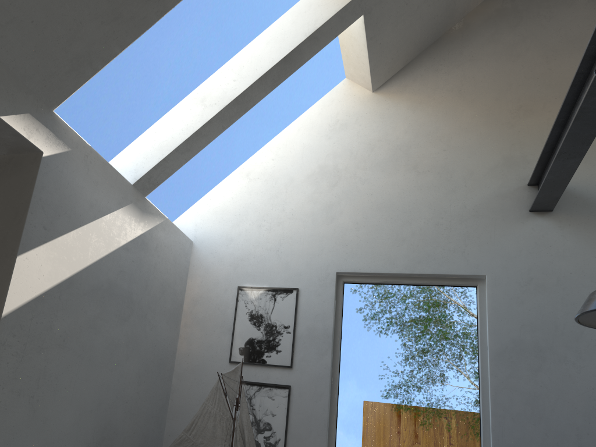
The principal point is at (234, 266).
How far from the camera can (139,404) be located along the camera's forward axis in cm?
338

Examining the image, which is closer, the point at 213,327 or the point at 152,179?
the point at 152,179

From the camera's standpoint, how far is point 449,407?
3.27 metres

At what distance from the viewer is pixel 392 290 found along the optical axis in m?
3.62

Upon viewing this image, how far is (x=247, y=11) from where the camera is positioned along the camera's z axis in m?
10.4

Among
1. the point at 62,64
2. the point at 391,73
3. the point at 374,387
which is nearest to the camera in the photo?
the point at 62,64

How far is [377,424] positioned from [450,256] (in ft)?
4.07

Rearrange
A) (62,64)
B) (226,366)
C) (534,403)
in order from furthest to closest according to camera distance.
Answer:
1. (226,366)
2. (534,403)
3. (62,64)

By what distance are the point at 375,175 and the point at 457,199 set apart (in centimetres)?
61

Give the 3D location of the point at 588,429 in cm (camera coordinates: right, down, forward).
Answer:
(202, 93, 292)

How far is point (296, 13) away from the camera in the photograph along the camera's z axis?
10.8 ft

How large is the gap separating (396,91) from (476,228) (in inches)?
50.8

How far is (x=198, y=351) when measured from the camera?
383 cm

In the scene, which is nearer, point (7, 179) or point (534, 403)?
point (7, 179)

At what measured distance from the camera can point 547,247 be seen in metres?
3.30

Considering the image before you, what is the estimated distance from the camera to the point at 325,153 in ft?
13.2

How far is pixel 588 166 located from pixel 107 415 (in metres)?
3.50

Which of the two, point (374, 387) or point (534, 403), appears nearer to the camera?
point (534, 403)

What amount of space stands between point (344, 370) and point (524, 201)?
167cm

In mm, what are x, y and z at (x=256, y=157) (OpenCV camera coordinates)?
(186, -908, 4223)

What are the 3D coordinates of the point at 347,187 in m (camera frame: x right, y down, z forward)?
(0.86, -0.60, 3.88)

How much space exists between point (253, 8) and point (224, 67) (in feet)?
26.7

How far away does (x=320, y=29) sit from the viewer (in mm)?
3216
